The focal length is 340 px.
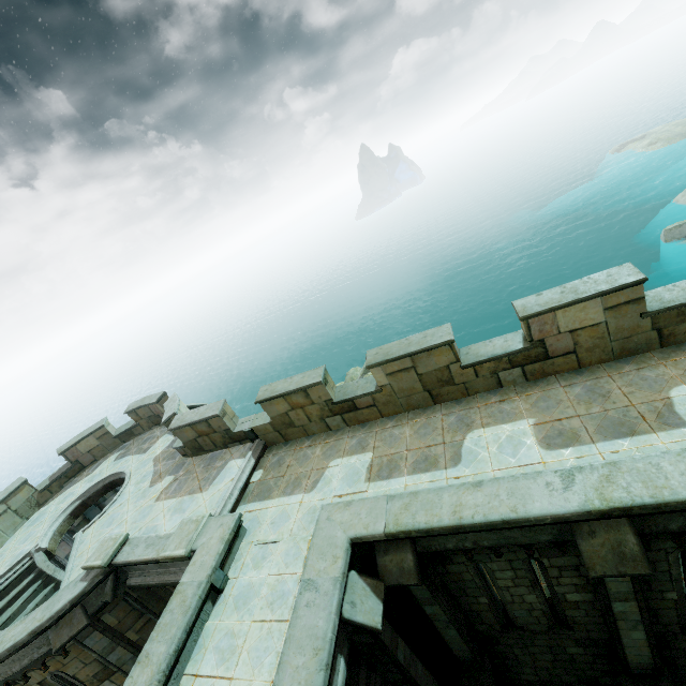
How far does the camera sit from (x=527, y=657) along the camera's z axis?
26.1ft

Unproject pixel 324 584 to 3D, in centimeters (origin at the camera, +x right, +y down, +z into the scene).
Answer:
(-32, 410, 582)

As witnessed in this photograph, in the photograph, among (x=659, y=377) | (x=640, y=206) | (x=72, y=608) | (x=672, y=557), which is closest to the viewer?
(x=672, y=557)

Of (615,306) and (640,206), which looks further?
(640,206)

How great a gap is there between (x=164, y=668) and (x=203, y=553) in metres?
2.05

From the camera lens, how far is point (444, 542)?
613 centimetres

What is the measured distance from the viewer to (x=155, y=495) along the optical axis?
1149 centimetres

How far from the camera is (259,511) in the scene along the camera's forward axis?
8992 mm

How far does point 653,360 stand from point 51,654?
16.5 metres

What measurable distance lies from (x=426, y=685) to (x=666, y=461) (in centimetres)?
642

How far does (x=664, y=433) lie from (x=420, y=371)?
15.2ft

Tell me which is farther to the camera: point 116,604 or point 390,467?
point 116,604

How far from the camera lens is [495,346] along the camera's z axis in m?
8.34

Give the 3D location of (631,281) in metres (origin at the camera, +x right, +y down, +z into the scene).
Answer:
(5.70, -1.22, 6.77)

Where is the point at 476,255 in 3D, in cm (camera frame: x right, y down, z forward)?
(2996, -1961, 7700)

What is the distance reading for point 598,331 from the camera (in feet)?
24.4

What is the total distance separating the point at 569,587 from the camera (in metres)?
6.45

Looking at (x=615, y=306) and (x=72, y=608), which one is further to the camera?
(x=72, y=608)

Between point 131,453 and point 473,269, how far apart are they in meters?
73.8

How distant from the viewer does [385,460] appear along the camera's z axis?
27.6ft

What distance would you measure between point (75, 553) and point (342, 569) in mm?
10016

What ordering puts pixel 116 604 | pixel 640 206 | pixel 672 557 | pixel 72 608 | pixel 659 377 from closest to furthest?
pixel 672 557
pixel 659 377
pixel 72 608
pixel 116 604
pixel 640 206

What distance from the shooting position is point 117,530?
35.6 ft
